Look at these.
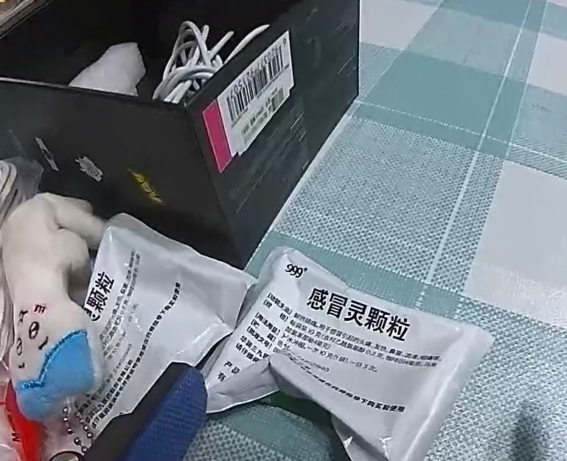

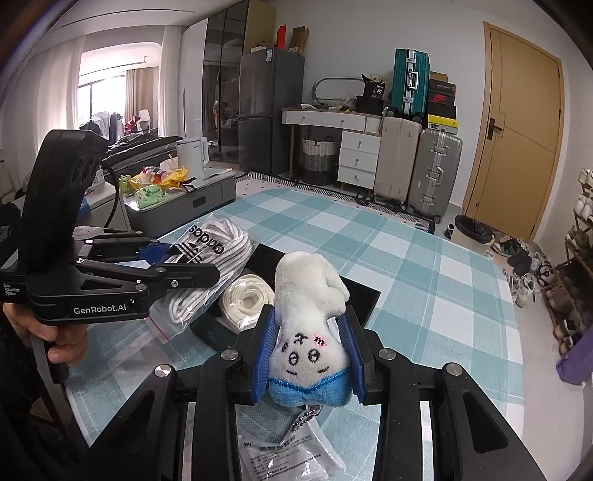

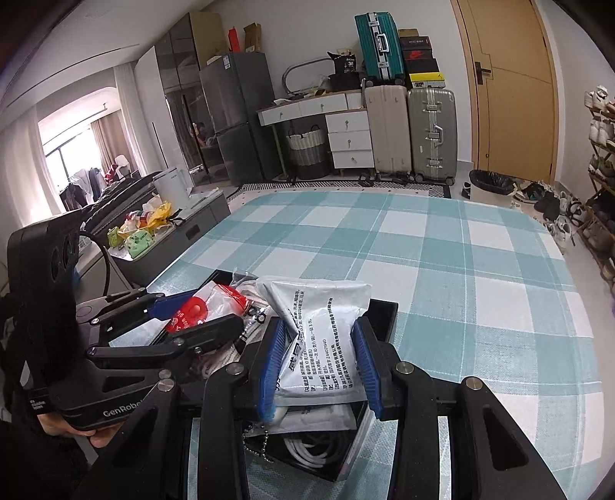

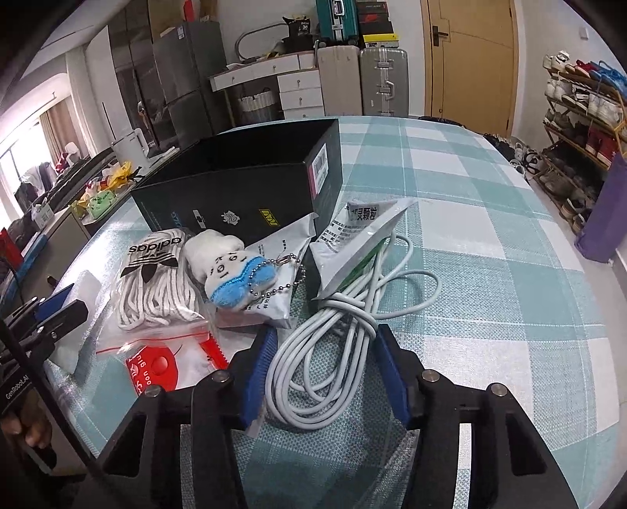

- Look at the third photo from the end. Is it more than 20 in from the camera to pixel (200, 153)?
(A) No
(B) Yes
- (B)
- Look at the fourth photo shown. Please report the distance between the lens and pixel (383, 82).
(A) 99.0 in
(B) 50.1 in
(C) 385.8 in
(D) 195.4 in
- (B)
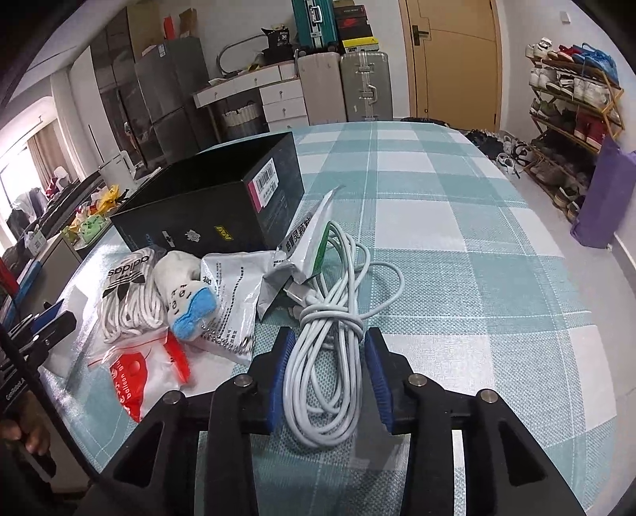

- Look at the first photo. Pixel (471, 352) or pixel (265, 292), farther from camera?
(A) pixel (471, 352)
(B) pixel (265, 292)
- (B)
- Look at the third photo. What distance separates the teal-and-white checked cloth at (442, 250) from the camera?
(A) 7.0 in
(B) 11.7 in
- (B)
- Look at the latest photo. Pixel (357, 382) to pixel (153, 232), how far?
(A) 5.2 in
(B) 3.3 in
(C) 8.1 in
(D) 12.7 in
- (C)
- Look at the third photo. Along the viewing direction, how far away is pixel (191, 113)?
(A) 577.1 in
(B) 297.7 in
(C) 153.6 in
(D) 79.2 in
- (D)
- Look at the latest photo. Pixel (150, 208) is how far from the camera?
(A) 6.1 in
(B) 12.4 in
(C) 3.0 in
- (A)
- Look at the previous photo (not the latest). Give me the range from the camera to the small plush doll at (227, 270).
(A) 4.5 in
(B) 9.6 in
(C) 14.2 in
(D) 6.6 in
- (A)
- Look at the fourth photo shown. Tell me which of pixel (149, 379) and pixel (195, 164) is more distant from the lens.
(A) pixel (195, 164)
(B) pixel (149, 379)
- (A)
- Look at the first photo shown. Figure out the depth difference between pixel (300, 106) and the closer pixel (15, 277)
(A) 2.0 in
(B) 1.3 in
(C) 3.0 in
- (B)
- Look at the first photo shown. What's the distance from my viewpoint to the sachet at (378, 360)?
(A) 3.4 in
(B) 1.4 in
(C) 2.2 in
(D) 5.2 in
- (D)
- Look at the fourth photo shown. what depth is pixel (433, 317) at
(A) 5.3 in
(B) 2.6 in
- (A)
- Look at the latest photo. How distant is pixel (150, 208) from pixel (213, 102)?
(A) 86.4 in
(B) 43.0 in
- (A)
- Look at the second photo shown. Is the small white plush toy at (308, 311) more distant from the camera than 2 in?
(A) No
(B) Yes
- (B)
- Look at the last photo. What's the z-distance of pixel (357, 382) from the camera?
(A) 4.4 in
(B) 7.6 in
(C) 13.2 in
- (A)
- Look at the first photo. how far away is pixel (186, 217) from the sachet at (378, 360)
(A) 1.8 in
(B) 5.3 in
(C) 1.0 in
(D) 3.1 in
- (D)
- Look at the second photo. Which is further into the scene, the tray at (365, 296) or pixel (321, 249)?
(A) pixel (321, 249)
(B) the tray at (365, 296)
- (A)
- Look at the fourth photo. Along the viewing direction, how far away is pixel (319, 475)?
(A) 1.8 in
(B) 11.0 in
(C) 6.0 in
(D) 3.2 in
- (D)
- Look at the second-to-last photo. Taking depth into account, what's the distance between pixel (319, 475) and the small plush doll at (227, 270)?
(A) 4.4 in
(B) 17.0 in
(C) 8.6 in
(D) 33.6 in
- (A)
